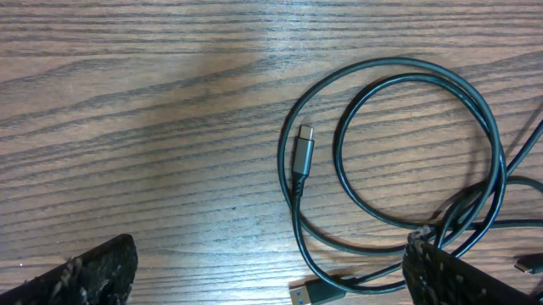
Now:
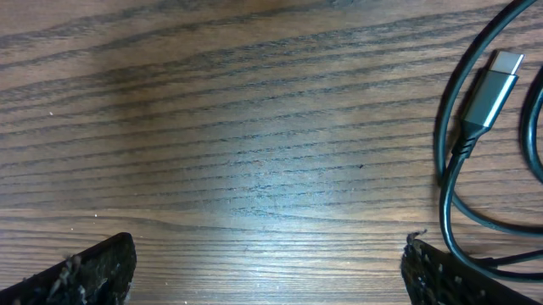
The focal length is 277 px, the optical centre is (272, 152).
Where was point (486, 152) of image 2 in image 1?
[322, 192]
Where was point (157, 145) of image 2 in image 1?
[73, 200]
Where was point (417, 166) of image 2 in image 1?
[275, 206]
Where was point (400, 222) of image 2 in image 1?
[276, 252]
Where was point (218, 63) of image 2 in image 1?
[116, 140]
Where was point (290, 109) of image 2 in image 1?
[172, 169]
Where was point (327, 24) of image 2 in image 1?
[187, 113]
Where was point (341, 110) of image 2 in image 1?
[209, 168]
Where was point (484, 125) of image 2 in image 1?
[304, 173]
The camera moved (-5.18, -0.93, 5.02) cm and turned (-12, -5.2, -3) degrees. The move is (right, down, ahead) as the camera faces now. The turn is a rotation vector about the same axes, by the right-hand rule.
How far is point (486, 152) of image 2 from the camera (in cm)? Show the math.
Same point in image 1: (322, 192)
Lens distortion: small
With the camera's turn undone = (322, 192) rotated by (12, 5.2, 3) degrees = (347, 137)
Parallax in x = 347 - 486 = -139 px
Pixels from centre = 347 - 272 = 75 px
Depth = (focal length × move right - pixels from centre × move ahead) / parallax = (277 × (-5.18) - 75 × 5.02) / (-139) = (-1434.86 - 376.5) / (-139) = -1811.36 / (-139) = 13.0 cm
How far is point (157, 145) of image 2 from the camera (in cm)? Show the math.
Same point in image 1: (73, 200)
Lens distortion: small
With the camera's turn undone = (73, 200) rotated by (12, 5.2, 3) degrees = (110, 131)
Parallax in x = 110 - 157 = -47 px
Pixels from centre = 110 - 272 = -162 px
Depth = (focal length × move right - pixels from centre × move ahead) / parallax = (277 × (-5.18) - (-162) × 5.02) / (-47) = (-1434.86 - (-813.24)) / (-47) = -621.62 / (-47) = 13.2 cm
